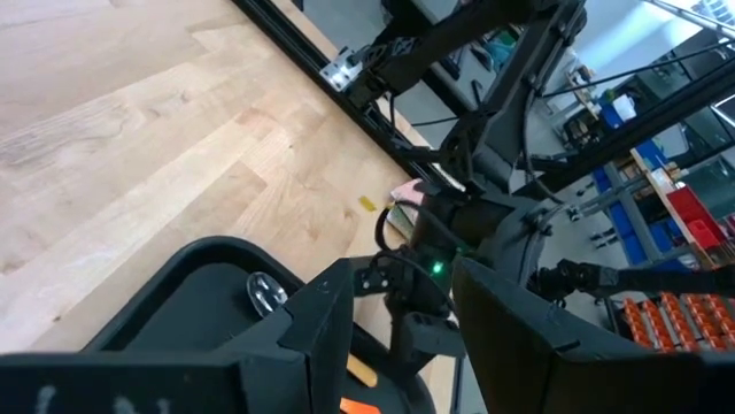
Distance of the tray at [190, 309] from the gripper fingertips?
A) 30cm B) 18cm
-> A
